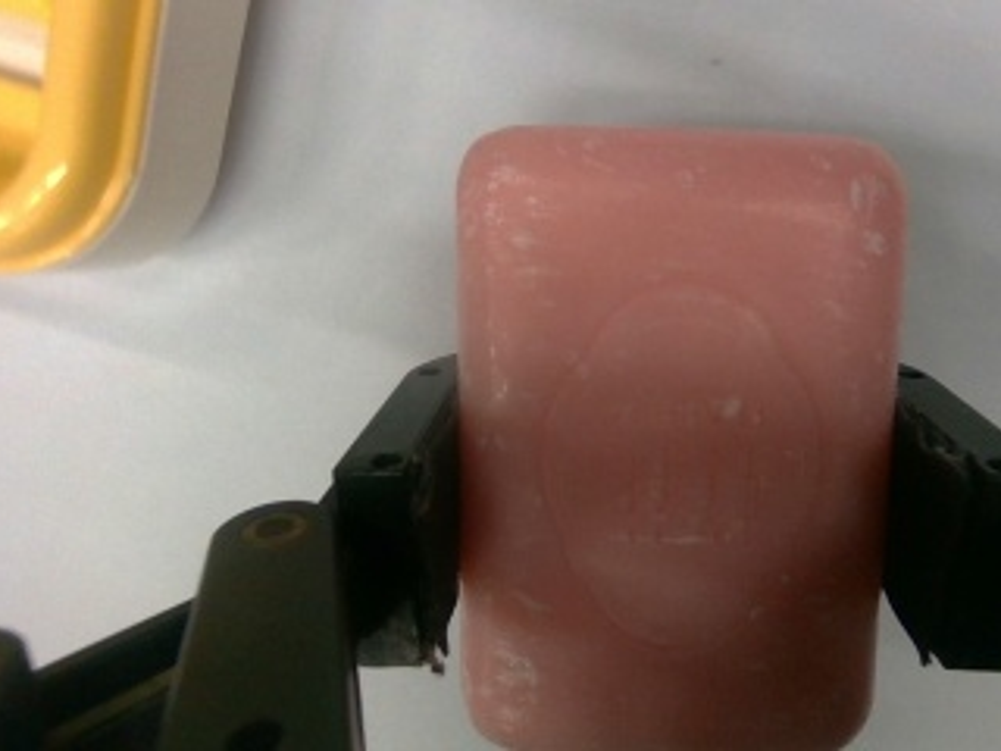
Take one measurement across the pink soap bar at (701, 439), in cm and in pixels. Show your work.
Physical span ≈ 4.5 cm
Edge pixels: (464, 439), (889, 439)
Apparent span = 889 - 464 = 425 px
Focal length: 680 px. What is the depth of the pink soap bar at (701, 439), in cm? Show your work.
Distance = focal length · physical span / apparent span = 680 · 4.5 / 425 = 7.2 cm
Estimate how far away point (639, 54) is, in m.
0.115
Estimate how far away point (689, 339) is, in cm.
6.6
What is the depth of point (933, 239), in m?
0.118
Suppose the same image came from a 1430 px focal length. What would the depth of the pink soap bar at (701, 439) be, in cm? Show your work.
Distance = focal length · physical span / apparent span = 1430 · 4.5 / 425 = 15.1 cm
